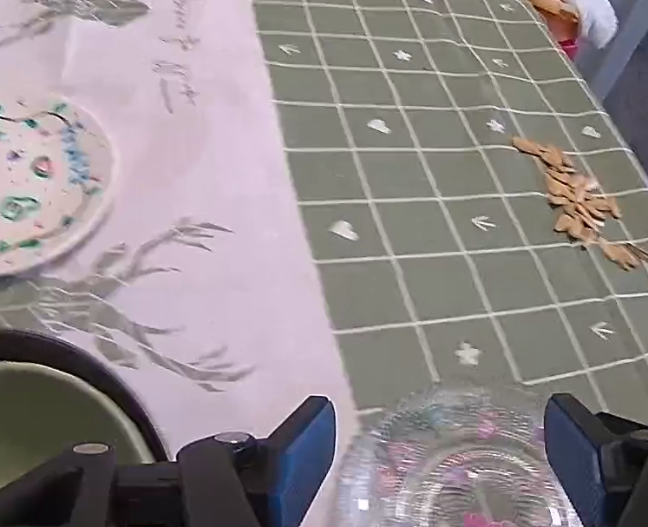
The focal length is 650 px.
[request] Estimate the true distance between the white runner located at (194,162) and the spot located at (3,188). Report lengths in cm.
[reply] roughly 12.1 centimetres
[request] What's the z-distance of the white runner located at (194,162) from the camera? Report lengths in cm.
[reply] Roughly 39.7 centimetres from the viewpoint.
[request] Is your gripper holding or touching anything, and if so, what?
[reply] It seems to be at a clear ridged dish, between its jaws
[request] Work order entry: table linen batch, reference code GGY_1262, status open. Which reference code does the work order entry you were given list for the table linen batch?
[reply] The reference code listed for the table linen batch is GGY_1262.
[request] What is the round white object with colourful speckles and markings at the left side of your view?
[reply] It looks like a decorated plate.
[request] Judge whether the spot located at (3,188) lies more than 80 centimetres away from the camera.
[reply] No.
[request] What is the Euclidean distance between point (608,28) and point (251,92)? Report lengths in cm.
[reply] It comes to 91.9 centimetres.
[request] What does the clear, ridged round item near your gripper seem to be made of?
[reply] Clear glass or plastic
